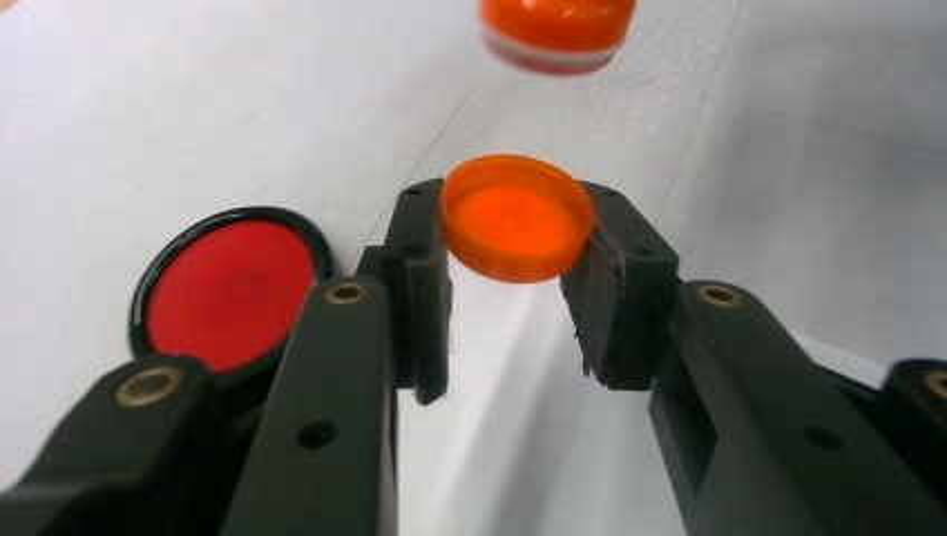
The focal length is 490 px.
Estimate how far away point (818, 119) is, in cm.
18.5
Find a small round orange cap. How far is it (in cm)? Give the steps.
Location: (517, 215)
Endpoints: (443, 218), (595, 218)
Span in pixels = 595 − 443 = 152 px
True span ≈ 2.8 cm
Distance from the camera = focal length × true span / span in pixels = 490 × 2.8 / 152 = 9.0 cm
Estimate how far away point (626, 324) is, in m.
0.08
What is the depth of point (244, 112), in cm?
22.1
